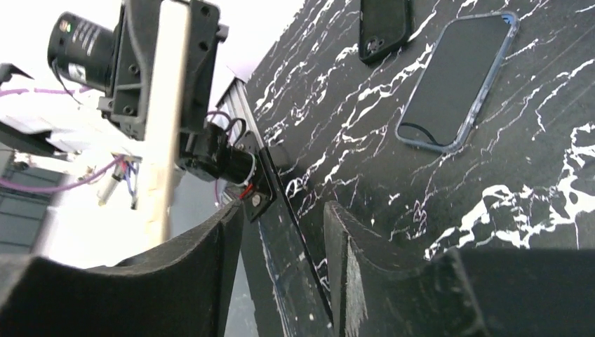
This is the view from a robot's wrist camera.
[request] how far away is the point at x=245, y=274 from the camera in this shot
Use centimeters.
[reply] 47.2 cm
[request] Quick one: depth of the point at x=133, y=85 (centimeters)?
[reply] 21.1 cm
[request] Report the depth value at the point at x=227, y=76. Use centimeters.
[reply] 75.7 cm
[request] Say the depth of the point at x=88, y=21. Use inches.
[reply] 10.8 in
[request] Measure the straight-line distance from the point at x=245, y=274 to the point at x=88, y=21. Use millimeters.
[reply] 374 mm
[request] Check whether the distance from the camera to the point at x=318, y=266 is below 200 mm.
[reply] Nope
